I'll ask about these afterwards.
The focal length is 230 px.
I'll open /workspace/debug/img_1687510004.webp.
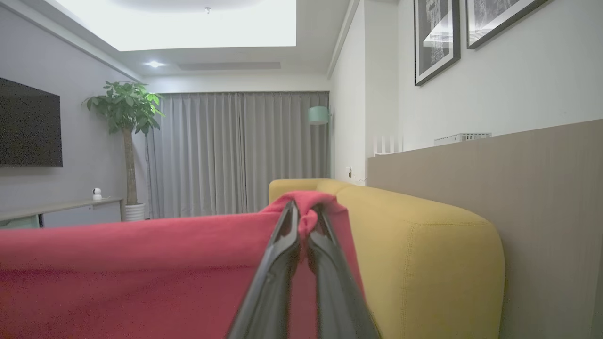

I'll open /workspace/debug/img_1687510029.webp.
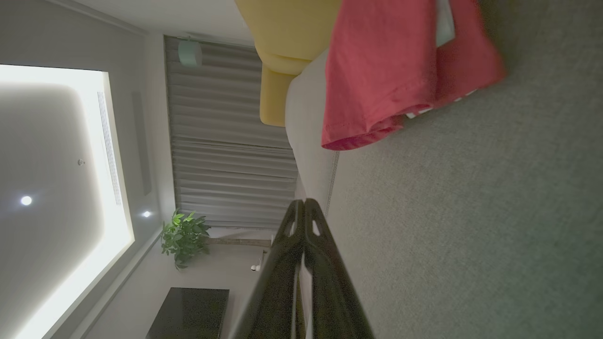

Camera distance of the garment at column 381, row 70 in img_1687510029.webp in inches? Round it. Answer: 6 inches.
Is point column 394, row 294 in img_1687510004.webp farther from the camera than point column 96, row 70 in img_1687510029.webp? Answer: No.
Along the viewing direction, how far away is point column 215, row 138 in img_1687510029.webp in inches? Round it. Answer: 145 inches.
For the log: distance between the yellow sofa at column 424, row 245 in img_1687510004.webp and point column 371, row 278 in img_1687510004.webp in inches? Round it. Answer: 10 inches.
